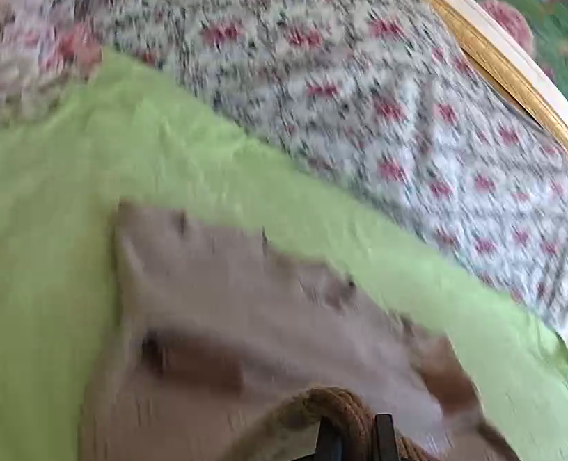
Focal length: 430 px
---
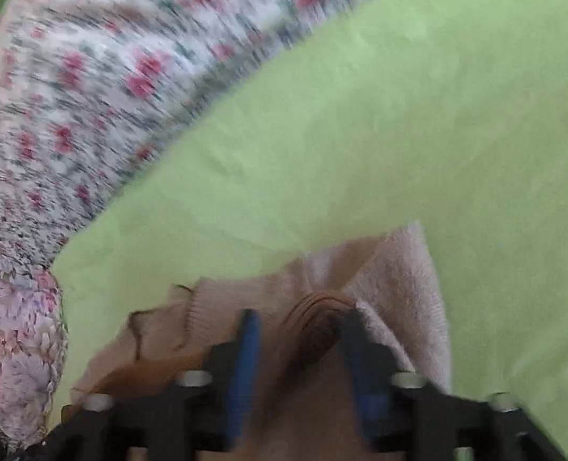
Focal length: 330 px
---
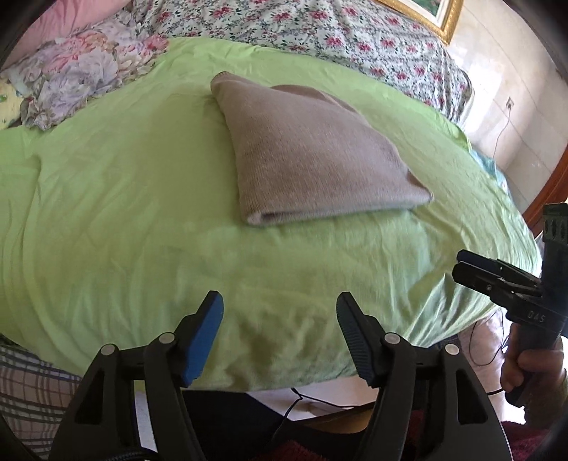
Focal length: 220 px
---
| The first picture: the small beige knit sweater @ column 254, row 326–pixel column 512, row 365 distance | 58.2 cm |
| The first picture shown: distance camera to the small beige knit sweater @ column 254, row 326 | 38.8 cm |
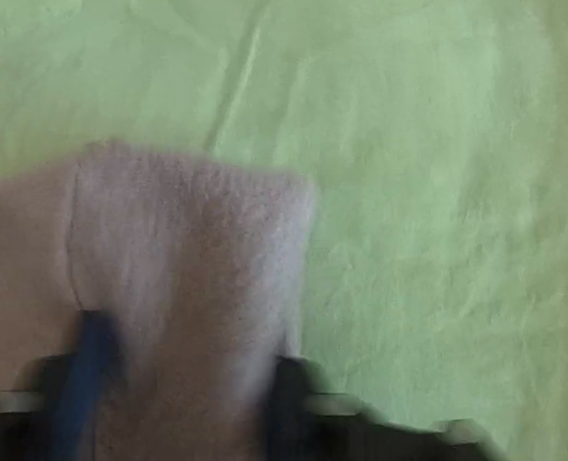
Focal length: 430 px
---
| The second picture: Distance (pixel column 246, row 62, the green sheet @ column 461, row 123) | 20.7 cm |
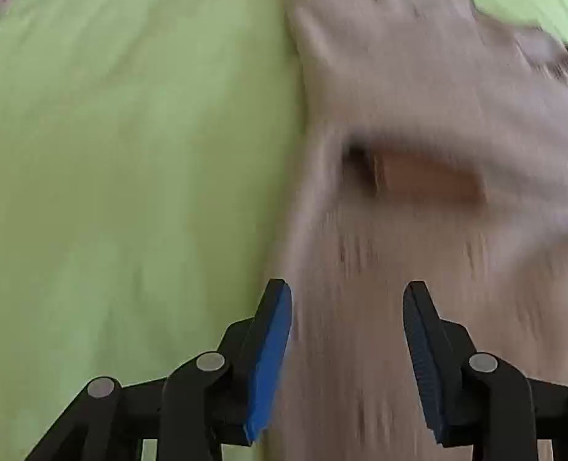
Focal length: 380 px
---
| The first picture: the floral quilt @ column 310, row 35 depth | 59.2 cm |
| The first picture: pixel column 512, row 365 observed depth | 70.5 cm |
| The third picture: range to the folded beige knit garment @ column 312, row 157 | 17.9 cm |
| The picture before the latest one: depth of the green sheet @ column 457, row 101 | 16.6 cm |
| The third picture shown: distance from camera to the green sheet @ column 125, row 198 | 15.7 cm |
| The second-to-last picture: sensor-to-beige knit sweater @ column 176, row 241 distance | 11.3 cm |
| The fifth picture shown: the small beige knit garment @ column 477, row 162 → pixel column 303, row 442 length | 17.6 cm |
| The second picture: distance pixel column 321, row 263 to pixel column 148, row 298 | 25.5 cm |
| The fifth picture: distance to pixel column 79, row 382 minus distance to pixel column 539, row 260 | -5.4 cm |
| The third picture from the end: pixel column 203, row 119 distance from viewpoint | 26.3 cm |
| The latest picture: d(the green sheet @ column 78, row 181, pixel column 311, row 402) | 14.7 cm |
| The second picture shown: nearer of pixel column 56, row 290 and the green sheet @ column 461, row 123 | the green sheet @ column 461, row 123 |
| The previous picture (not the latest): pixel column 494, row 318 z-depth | 13.0 cm |
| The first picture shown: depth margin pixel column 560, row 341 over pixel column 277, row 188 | 25.7 cm |
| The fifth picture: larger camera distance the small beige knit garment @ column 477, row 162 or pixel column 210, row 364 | the small beige knit garment @ column 477, row 162 |
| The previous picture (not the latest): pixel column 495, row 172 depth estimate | 15.0 cm |
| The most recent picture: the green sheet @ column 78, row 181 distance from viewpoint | 17.0 cm |
